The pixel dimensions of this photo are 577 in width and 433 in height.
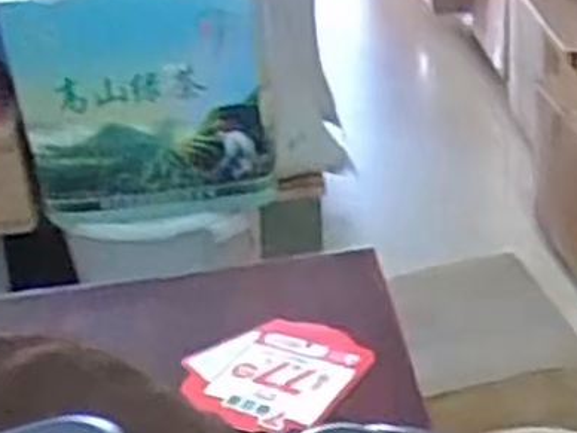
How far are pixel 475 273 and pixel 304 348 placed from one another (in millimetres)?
693

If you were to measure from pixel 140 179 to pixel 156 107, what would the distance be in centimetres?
13.7

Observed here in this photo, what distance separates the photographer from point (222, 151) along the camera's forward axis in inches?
71.32

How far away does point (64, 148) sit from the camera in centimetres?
178.7

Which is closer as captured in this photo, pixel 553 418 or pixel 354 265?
pixel 354 265

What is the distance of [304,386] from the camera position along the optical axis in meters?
0.97

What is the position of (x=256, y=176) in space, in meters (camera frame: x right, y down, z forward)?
(-0.054, -0.068, 1.855)

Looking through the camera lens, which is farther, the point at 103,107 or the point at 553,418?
the point at 103,107

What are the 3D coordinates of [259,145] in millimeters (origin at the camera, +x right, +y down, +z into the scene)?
(-48, -119, 1826)

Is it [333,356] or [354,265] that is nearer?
[333,356]

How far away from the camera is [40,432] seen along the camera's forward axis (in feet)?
1.80

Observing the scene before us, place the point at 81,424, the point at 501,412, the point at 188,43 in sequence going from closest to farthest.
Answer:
1. the point at 81,424
2. the point at 501,412
3. the point at 188,43

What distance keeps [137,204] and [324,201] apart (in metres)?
0.81

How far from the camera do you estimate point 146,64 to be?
66.36 inches

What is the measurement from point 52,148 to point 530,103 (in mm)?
1202

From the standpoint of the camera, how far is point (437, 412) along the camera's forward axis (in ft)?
4.80

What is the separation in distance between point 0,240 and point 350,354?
1072mm

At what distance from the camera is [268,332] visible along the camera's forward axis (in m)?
1.05

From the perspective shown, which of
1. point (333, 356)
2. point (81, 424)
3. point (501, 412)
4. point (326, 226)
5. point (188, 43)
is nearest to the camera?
point (81, 424)

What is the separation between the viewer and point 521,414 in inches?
59.02

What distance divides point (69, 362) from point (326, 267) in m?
0.47

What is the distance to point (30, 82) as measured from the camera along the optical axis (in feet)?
5.74

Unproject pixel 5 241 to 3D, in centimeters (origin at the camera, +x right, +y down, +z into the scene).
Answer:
(-49.7, 4.4, 191.7)
